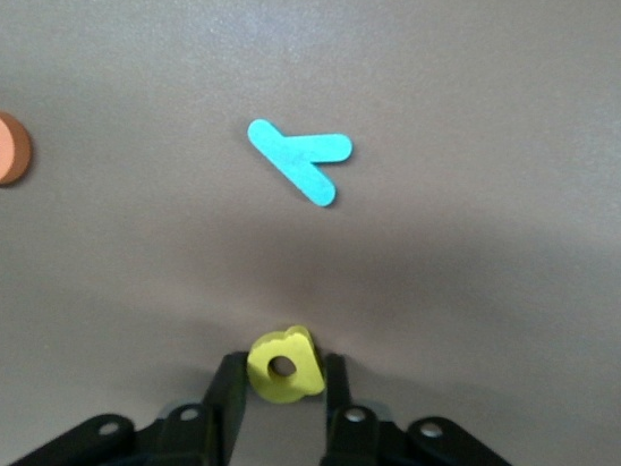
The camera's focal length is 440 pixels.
Depth reading at the surface at (68,267) (centimeters)? Answer in JSON. Answer: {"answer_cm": 15.8}
Between the surface at (422,168) and the surface at (413,259), how far is it (centimeters)? Answer in JSON. Answer: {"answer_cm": 3.1}
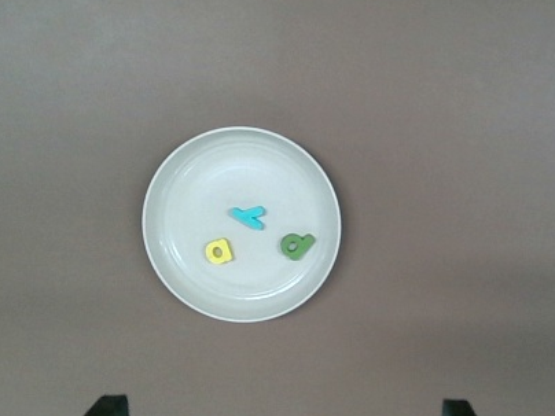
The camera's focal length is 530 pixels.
Depth reading at the surface at (302,306) (centimeters)? Answer in JSON. Answer: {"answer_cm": 56.9}
Between the surface at (307,387) and the surface at (433,279), how far is it (centimeters)? Answer in JSON. Answer: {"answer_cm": 18.3}
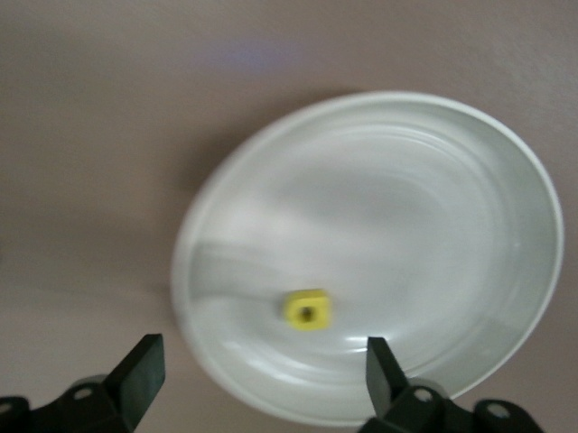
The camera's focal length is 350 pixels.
Depth reading at the surface at (4,180) (centimeters)? Answer in JSON. Answer: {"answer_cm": 17.2}
Between the surface at (484,127) and the surface at (414,273), how far is it (centimeters)? Answer in JSON. Answer: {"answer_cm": 8.8}
